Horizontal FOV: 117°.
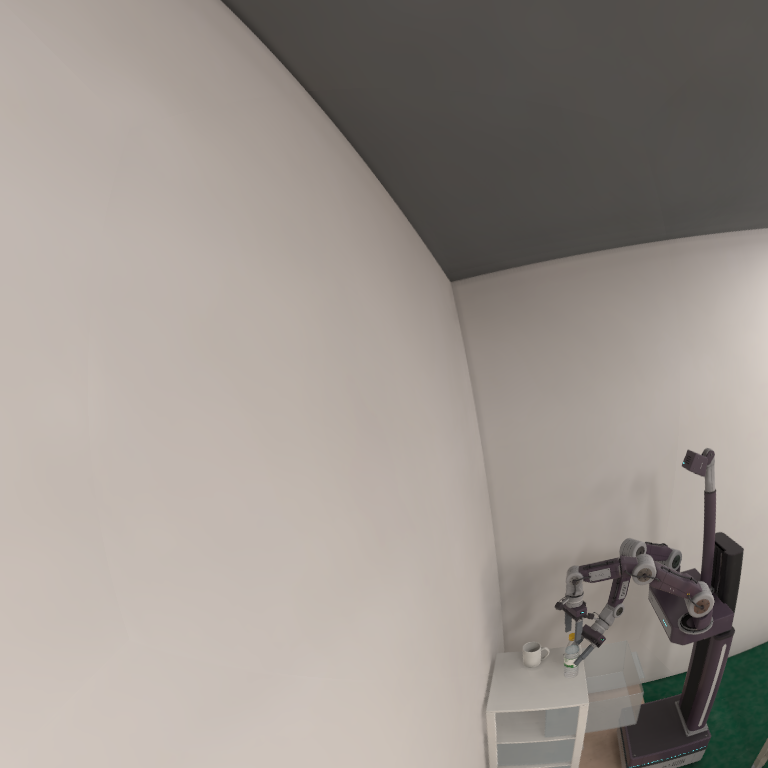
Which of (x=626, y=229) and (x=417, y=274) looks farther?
(x=626, y=229)

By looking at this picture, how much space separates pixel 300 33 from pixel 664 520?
94.13 inches

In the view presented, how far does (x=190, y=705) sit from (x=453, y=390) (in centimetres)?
127.7

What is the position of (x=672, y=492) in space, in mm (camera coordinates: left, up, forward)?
(-1534, -577, 1538)

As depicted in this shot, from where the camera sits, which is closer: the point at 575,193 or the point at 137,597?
the point at 137,597

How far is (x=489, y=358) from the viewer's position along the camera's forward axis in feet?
6.25

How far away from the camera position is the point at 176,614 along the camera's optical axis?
0.20 m

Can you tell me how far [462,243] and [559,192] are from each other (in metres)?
0.48

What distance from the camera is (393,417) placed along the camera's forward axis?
27.23 inches

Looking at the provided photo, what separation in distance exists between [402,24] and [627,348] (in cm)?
177.5

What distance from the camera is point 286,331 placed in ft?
1.34

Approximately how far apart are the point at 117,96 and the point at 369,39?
0.49 meters

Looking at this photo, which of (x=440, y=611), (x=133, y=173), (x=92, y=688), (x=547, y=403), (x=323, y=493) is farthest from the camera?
(x=547, y=403)

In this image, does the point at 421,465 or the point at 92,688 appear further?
the point at 421,465

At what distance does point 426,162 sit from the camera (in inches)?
34.91

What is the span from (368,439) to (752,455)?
223.8 cm

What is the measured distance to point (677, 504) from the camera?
1.52m

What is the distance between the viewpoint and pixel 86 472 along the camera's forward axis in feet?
0.55

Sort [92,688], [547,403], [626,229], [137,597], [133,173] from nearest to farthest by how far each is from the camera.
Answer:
[92,688]
[137,597]
[133,173]
[626,229]
[547,403]

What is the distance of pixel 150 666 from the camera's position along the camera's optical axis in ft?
0.53

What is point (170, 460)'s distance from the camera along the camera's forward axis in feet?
0.76

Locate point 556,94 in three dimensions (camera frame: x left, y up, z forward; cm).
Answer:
(-39.4, 66.1, 61.9)

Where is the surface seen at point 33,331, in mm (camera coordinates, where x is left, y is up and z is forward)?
(198, 30, 146)
